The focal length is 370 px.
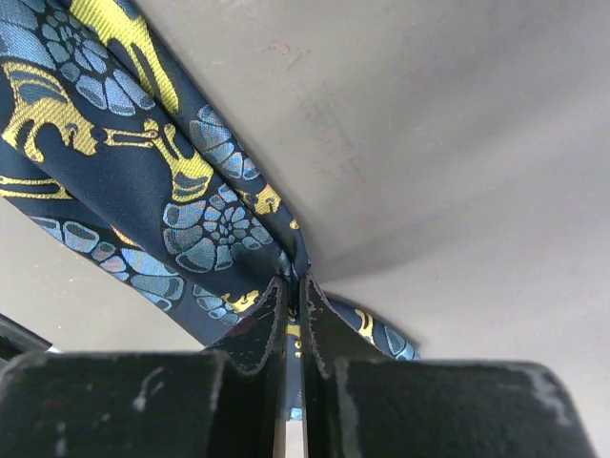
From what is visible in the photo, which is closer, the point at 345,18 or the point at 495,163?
the point at 345,18

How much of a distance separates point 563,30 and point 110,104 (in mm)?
115

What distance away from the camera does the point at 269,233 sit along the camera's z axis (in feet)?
0.426

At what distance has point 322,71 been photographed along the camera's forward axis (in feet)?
0.318

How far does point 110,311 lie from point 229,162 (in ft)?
0.331

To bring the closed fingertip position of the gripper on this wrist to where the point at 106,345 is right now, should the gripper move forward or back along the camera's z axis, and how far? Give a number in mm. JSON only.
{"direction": "forward", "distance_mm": 35}

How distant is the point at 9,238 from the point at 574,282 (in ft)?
0.709

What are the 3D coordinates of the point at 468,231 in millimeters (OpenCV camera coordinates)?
(56, 0, 128)

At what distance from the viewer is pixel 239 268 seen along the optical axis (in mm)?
133

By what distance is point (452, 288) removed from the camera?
146 mm

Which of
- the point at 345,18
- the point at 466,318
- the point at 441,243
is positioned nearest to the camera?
the point at 345,18

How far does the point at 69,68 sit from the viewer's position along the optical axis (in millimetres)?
93

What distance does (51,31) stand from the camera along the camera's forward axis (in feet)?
0.293

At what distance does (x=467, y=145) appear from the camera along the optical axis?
0.354 ft

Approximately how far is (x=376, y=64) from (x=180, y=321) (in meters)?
0.119

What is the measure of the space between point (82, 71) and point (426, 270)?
0.411ft

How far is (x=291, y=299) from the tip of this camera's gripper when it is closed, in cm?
3.3

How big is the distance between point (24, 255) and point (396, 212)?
0.144 meters

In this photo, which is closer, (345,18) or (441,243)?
(345,18)

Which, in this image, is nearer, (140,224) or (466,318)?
(140,224)

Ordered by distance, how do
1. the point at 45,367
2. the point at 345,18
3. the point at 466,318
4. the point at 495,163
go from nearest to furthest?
the point at 45,367
the point at 345,18
the point at 495,163
the point at 466,318

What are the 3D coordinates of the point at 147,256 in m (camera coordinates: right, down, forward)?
(-0.055, 0.008, 0.131)

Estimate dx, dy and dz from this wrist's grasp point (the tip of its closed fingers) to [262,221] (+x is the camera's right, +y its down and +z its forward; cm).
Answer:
(-1.1, -2.4, -2.2)

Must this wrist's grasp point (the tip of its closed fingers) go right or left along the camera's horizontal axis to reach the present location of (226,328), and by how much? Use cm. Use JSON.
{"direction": "left", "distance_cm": 2.9}

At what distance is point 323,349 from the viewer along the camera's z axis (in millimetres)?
79

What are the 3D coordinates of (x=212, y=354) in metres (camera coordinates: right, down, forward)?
(-0.009, 0.012, 0.036)

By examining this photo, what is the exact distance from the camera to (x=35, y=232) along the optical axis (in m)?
0.138
